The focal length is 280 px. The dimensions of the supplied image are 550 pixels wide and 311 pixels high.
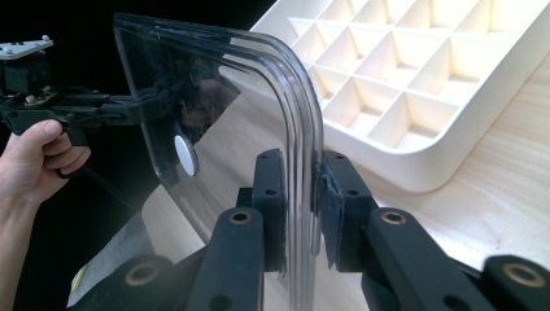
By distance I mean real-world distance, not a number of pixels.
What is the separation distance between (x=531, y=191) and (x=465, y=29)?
0.484 ft

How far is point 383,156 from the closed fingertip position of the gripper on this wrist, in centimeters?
10.4

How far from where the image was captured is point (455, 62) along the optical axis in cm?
25.1

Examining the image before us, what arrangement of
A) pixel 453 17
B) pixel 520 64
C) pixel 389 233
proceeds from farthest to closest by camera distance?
pixel 453 17 > pixel 520 64 > pixel 389 233

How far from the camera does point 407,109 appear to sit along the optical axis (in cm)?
24.4

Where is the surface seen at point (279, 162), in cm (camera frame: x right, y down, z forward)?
(0.2, 0.3, 9.9)

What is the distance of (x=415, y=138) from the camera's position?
0.251 meters

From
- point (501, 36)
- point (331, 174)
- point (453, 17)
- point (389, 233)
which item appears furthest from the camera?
point (453, 17)

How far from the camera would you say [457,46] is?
9.32 inches

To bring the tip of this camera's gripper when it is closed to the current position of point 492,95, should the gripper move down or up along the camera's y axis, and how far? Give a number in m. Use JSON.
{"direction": "up", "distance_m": 0.049}

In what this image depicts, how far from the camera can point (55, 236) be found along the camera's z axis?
1184mm

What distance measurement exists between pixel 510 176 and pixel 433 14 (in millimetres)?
193

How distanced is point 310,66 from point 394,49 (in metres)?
0.088

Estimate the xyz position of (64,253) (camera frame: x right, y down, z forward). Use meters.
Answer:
(-0.936, 0.439, 1.246)

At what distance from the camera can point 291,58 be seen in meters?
0.094

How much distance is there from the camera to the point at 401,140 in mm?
258

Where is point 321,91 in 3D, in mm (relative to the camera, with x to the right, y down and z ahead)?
(55, -75, 328)

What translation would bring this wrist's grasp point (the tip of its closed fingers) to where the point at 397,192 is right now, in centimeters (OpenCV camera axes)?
(9.5, 2.3, 12.4)

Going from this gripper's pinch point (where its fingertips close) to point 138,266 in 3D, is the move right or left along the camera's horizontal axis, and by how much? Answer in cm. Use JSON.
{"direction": "left", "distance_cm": 3.7}

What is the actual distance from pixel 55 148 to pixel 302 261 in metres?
0.362

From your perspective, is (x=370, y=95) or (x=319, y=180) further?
(x=370, y=95)

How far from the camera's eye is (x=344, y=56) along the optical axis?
1.087 ft

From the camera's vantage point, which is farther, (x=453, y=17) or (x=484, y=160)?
(x=453, y=17)

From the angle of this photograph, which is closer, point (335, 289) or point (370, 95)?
point (335, 289)

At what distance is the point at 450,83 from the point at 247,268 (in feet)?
0.928

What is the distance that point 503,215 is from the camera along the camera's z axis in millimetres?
191

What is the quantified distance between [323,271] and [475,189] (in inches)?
5.23
